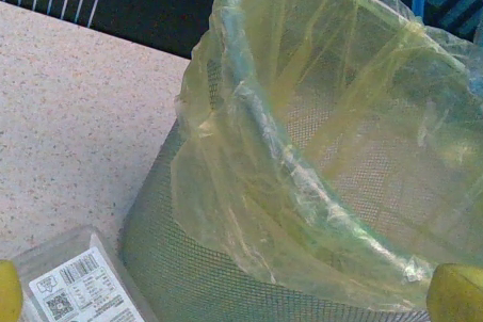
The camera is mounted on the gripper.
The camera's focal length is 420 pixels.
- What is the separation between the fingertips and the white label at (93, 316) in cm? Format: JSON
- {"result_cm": 26.9}
